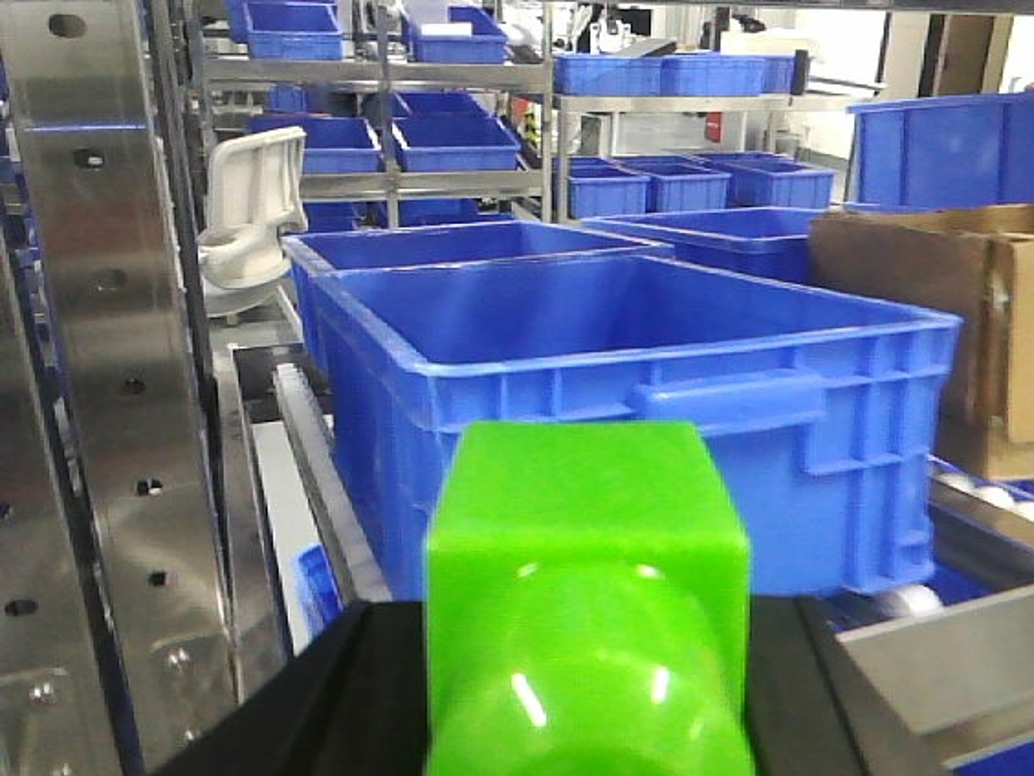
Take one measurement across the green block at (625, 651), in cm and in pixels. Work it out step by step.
True size ≈ 3.2 cm
Endpoints: (426, 651), (747, 651)
Size in pixels = 747 - 426 = 321 px
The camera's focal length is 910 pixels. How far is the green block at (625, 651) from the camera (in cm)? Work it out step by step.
Distance = focal length * true size / size in pixels = 910 * 3.2 / 321 = 9.1 cm
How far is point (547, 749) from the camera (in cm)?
7.9
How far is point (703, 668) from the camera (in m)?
0.084
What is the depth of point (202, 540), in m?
0.421
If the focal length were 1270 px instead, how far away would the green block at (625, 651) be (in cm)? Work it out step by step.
Distance = focal length * true size / size in pixels = 1270 * 3.2 / 321 = 12.7 cm
